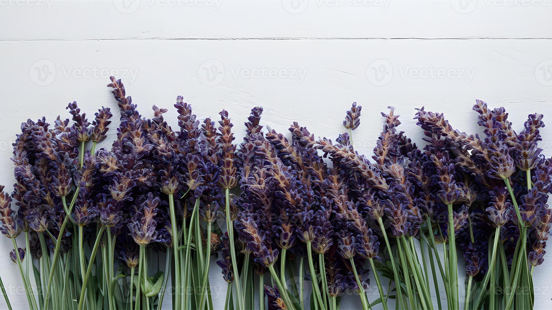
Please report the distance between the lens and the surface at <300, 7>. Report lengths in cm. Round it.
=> about 29 cm
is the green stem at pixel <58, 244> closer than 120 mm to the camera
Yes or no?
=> no
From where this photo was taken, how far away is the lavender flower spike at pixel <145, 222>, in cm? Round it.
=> about 24 cm
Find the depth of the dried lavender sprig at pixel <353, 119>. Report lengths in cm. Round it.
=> about 28 cm
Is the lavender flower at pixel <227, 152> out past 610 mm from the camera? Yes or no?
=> no
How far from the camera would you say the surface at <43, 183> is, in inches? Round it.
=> about 10 in
